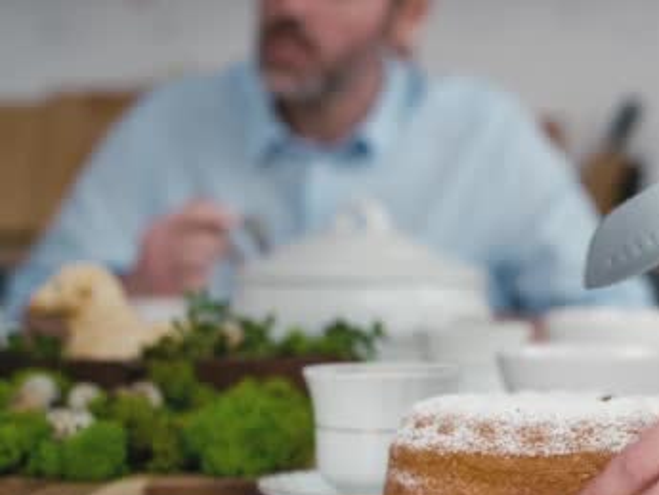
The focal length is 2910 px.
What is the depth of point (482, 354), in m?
2.125
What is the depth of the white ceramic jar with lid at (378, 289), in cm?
226.3
